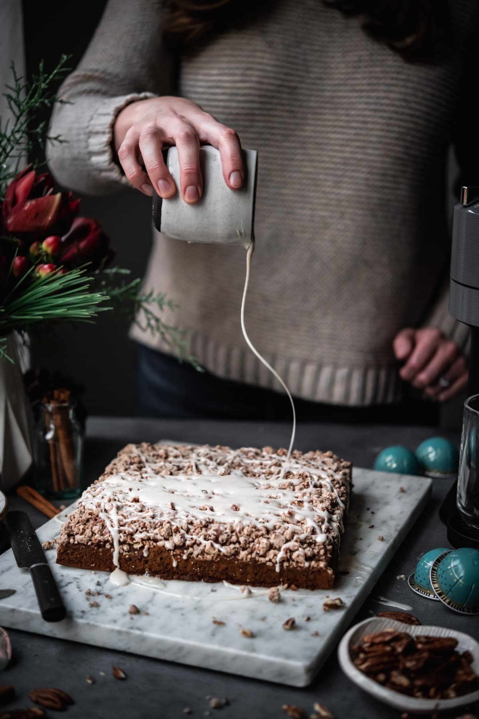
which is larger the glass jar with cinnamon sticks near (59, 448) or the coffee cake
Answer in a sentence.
Going by longest dimension, the larger of the glass jar with cinnamon sticks near (59, 448) and the coffee cake is the coffee cake.

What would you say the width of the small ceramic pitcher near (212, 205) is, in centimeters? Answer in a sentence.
For the small ceramic pitcher near (212, 205), the width is 8.5 cm.

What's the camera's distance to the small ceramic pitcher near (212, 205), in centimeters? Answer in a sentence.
The small ceramic pitcher near (212, 205) appears at a camera distance of 79.8 cm.

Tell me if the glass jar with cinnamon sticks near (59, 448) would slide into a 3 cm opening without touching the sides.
Nope

